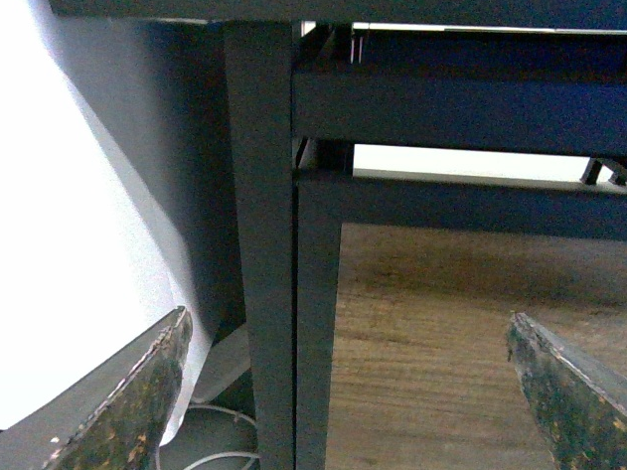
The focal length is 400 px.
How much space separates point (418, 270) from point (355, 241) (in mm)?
49

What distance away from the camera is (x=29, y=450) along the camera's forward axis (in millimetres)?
57

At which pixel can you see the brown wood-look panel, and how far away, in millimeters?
(433, 335), 302 millimeters

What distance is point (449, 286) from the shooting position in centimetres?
27.4

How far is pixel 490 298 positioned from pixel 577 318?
65mm

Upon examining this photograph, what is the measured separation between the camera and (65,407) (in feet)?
0.21

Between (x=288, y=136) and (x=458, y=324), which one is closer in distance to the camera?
(x=288, y=136)

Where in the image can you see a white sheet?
[56,197]

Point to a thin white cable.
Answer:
(210, 458)

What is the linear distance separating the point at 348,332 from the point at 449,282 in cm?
8.8

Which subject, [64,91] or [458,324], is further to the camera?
[458,324]

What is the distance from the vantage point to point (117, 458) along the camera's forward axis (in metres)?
0.07

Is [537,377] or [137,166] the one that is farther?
[137,166]

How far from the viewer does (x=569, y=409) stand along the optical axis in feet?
0.26

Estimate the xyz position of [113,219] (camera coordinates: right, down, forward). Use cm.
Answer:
(-11.8, -0.9, 23.3)

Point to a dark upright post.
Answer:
(264, 245)

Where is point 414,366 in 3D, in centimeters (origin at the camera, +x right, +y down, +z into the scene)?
(8.4, 10.8, 32.5)

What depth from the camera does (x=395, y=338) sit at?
1.015ft

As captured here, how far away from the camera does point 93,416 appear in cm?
6.3

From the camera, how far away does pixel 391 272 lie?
27.5 centimetres

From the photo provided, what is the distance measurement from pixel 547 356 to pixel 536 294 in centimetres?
21.1
